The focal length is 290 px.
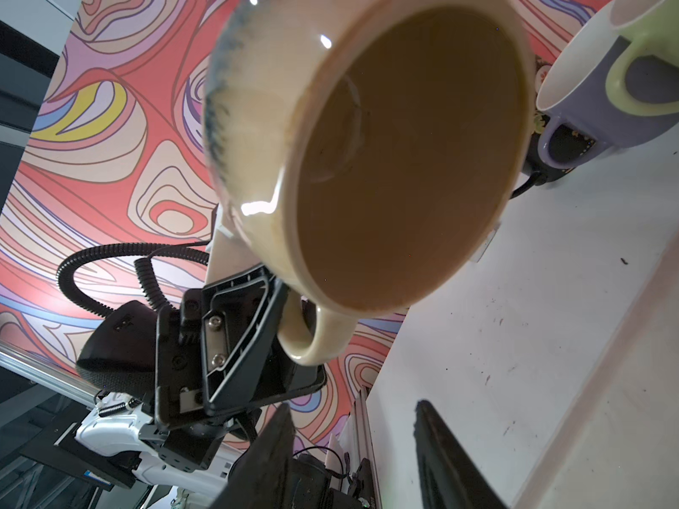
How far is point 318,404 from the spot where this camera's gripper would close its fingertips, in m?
0.698

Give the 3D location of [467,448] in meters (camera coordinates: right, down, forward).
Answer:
(0.134, 0.190, 0.294)

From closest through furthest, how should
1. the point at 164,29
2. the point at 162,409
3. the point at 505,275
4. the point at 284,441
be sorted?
the point at 284,441 → the point at 162,409 → the point at 505,275 → the point at 164,29

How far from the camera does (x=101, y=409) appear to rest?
368 millimetres

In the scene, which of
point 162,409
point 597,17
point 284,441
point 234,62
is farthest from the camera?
point 597,17

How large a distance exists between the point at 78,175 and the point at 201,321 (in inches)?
29.94

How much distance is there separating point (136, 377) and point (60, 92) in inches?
31.33

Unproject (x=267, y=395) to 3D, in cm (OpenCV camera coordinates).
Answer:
(-4.0, 7.4, 16.2)

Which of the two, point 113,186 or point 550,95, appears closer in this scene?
point 550,95

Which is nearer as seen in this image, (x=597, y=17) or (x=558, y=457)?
(x=558, y=457)

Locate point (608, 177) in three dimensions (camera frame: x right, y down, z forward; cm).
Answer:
(26.1, -7.0, 26.6)

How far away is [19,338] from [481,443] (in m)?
1.014

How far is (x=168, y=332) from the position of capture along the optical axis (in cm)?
17.2

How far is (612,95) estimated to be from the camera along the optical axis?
0.610ft

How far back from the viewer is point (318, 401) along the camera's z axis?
72.0 centimetres

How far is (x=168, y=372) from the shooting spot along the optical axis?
0.163m

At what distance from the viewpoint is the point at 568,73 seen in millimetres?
275

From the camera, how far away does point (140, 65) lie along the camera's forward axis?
0.663 metres

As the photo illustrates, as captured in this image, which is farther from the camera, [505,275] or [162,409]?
[505,275]

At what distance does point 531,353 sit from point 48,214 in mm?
971

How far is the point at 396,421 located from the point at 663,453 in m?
0.358

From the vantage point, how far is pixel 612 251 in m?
0.231

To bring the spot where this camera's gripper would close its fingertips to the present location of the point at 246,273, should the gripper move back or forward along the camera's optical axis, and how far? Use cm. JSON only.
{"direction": "forward", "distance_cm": 5.2}

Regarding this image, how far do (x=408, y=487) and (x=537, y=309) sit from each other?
0.865 ft

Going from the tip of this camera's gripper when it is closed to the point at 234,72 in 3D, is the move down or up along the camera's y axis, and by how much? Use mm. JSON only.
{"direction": "up", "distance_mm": 86}

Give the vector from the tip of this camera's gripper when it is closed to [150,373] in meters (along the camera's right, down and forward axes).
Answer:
(-0.136, 0.030, 0.114)

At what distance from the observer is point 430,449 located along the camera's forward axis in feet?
0.245
